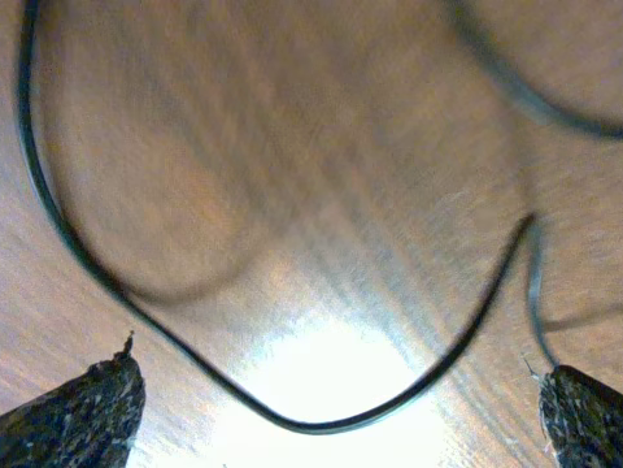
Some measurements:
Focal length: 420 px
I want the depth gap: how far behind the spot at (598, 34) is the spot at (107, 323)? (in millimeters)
Approximately 30 mm.

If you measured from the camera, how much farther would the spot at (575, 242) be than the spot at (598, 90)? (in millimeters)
Approximately 22 mm.

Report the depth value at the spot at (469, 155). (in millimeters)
Approximately 133 mm.

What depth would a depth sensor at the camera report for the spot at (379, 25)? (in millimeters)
Approximately 117 mm.

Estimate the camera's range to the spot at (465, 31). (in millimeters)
Approximately 118 mm.

